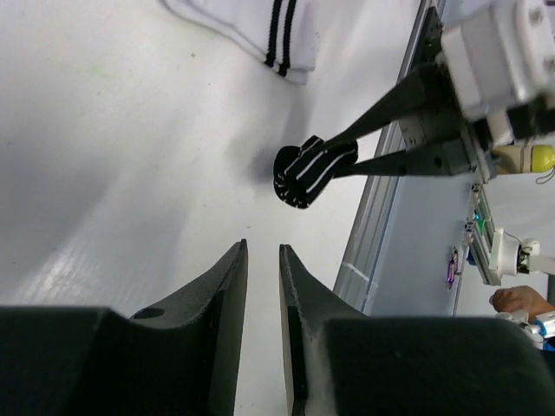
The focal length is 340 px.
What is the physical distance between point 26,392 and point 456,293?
0.932 m

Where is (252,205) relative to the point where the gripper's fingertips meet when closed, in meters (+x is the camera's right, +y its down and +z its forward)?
(-0.015, -0.022, 0.152)

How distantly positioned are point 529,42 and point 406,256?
18.85 inches

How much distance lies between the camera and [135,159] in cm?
21.9

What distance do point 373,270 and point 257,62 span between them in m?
0.321

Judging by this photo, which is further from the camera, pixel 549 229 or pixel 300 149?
pixel 549 229

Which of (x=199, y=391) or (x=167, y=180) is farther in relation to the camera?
(x=167, y=180)

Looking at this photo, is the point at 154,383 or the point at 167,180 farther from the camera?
the point at 167,180

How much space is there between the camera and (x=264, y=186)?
311 millimetres

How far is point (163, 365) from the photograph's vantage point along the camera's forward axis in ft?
0.160

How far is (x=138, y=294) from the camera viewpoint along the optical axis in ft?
0.738

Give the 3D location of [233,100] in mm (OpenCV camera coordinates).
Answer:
(-35, -91, 278)

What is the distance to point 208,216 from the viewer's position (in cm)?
26.5

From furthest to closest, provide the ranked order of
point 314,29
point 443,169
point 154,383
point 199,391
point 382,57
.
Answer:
point 382,57, point 314,29, point 443,169, point 199,391, point 154,383

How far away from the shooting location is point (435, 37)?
594mm

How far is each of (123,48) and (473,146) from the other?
222mm

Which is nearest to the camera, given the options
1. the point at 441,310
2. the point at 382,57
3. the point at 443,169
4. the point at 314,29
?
the point at 443,169

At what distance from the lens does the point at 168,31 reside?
0.232 meters

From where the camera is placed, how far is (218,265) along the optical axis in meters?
0.113

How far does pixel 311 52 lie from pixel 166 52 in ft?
0.528

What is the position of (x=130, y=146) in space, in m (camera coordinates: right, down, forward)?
(-0.093, -0.041, 0.216)

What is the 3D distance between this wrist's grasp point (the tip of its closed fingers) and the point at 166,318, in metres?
0.082

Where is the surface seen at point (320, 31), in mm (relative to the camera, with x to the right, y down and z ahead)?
(48, -194, 365)

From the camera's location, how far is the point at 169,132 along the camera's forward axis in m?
0.236

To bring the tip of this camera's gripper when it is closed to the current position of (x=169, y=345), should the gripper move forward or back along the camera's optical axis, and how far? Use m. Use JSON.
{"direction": "back", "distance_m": 0.104}

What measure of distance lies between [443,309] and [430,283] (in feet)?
0.415

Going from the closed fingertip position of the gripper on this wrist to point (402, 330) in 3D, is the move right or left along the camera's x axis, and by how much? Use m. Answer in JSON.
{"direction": "right", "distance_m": 0.018}
